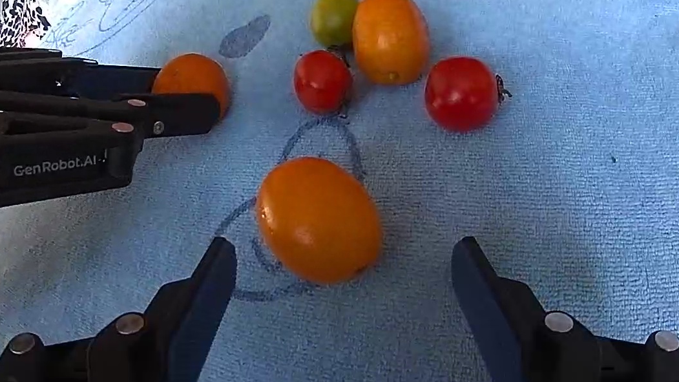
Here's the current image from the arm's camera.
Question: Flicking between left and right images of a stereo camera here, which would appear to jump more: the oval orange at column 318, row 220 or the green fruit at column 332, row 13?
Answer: The oval orange

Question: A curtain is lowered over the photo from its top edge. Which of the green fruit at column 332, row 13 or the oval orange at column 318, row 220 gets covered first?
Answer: The green fruit

